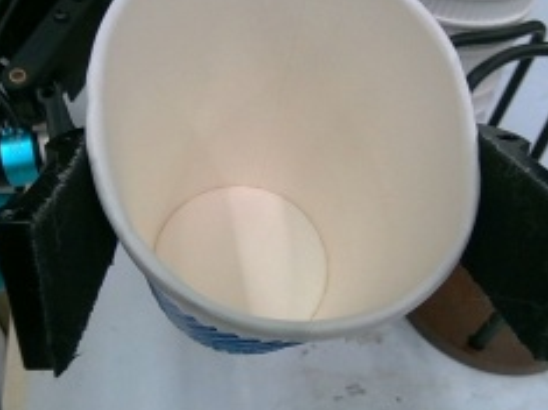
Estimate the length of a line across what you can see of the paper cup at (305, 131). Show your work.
True size ≈ 7.2 cm
Edges: (93, 173), (466, 100)
Apparent size = √((466 − 93)² + (173 − 100)²) = 380 px
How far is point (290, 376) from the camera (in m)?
0.26
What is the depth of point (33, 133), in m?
0.15
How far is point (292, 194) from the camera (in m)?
0.16
